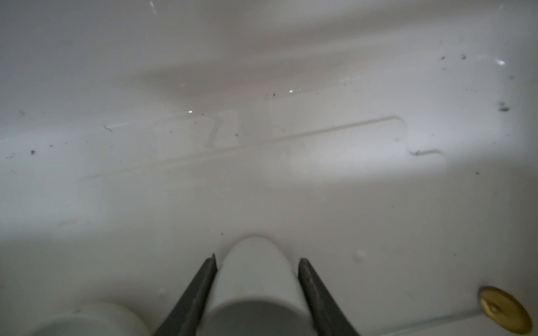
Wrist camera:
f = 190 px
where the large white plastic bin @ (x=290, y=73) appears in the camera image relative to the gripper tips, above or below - Above.
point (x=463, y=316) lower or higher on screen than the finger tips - Lower.
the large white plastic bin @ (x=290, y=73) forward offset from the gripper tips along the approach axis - 1.3 inches.
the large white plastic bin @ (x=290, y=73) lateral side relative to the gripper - Right.
